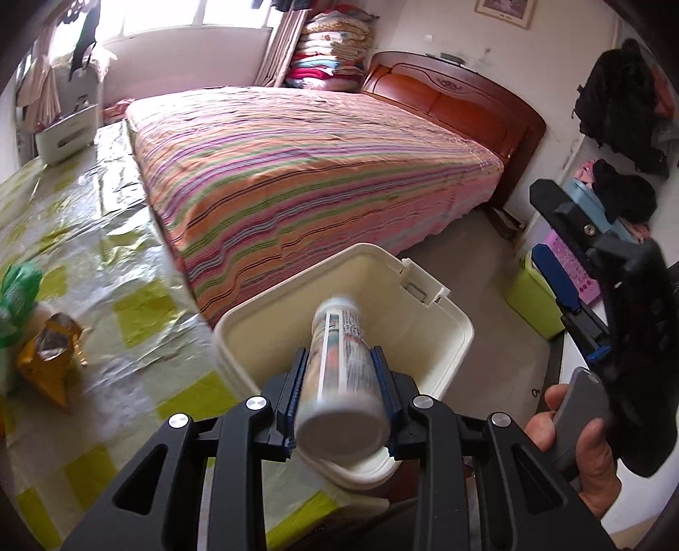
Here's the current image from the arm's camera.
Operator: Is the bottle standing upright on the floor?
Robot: No, the bottle is held between the gripper's jaws above a bin.
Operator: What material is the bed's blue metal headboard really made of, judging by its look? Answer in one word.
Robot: Wood
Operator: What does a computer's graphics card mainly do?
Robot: It processes and renders the images shown on the screen.
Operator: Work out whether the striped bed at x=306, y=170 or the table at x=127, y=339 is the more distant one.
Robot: The striped bed is further.
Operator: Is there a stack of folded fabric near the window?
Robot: Yes, a tall pile of folded fabric sits in the corner beside the curtain.
